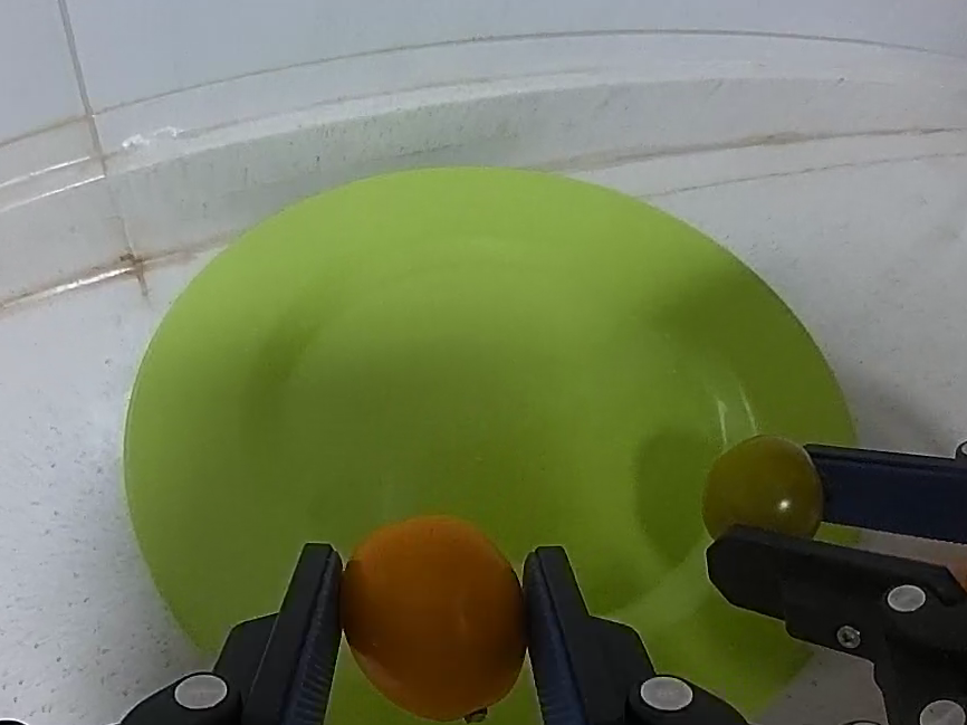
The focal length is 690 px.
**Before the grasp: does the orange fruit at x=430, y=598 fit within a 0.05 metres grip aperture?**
yes

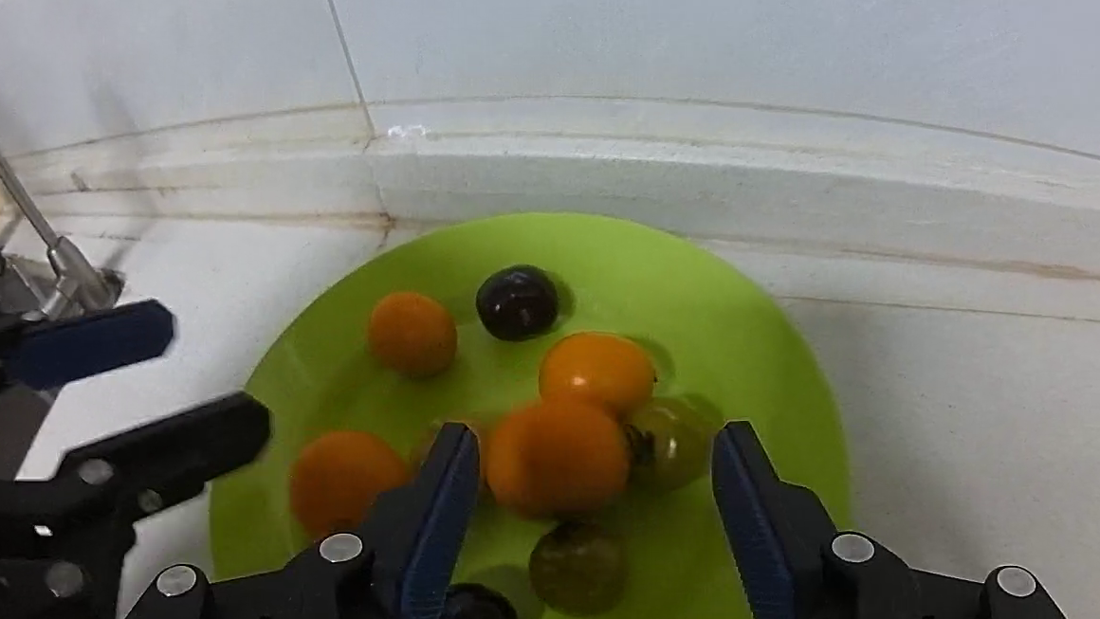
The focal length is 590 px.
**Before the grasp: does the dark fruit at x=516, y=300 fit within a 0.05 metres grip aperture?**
yes

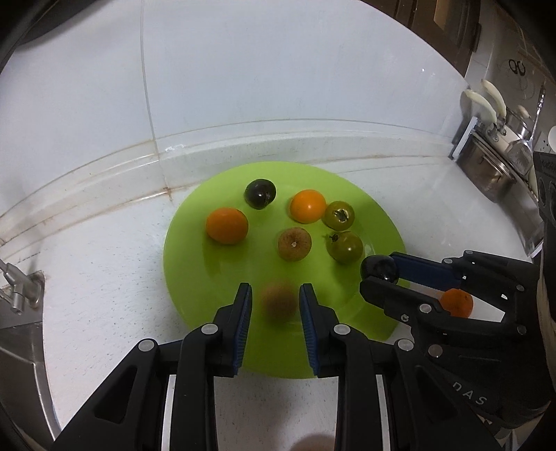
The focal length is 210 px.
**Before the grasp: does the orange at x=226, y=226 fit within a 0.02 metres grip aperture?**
no

